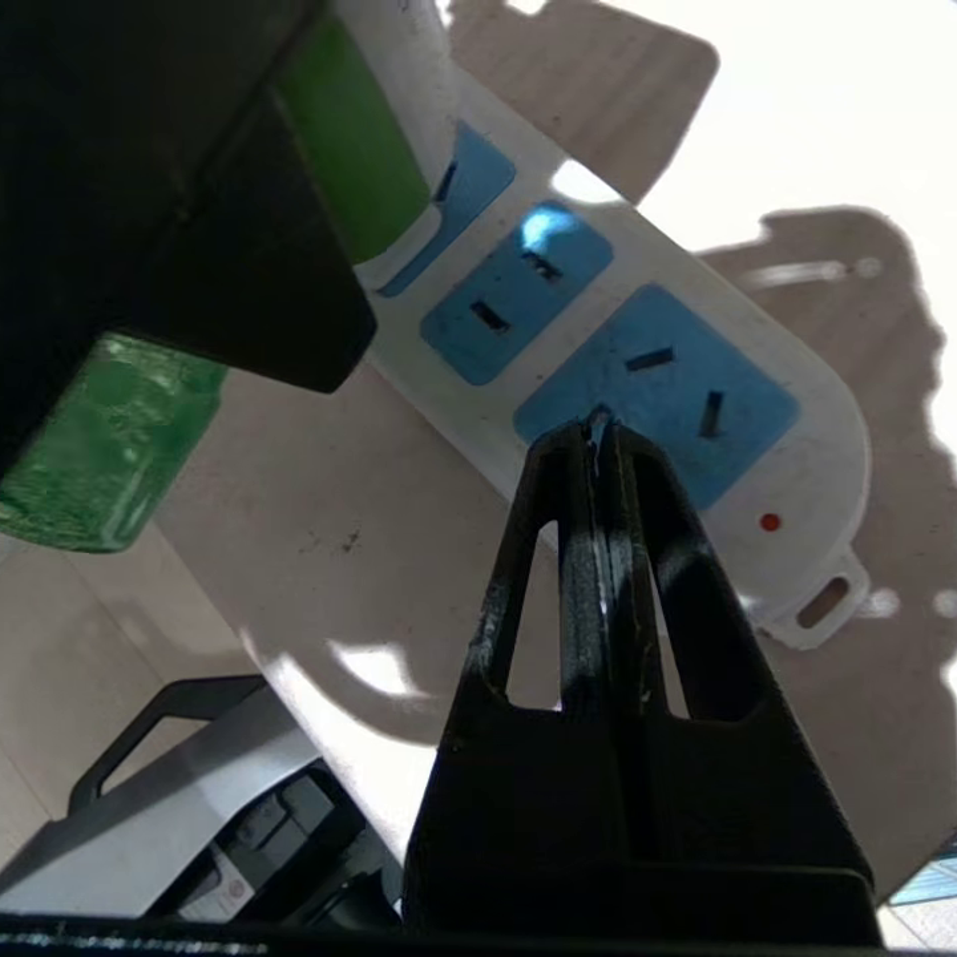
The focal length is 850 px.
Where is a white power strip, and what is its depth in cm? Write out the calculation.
Position in the image: (546, 274)
Edge pixels: (432, 242), (867, 590)
Size in pixels = sqrt((867 - 432)^2 + (590 - 242)^2) = 557 px
True size: about 10.6 cm
Distance = focal length * true size / size in pixels = 850 * 10.6 / 557 = 16.2 cm
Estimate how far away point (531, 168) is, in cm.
16.6
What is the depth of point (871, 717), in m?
0.15
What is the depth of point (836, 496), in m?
0.14
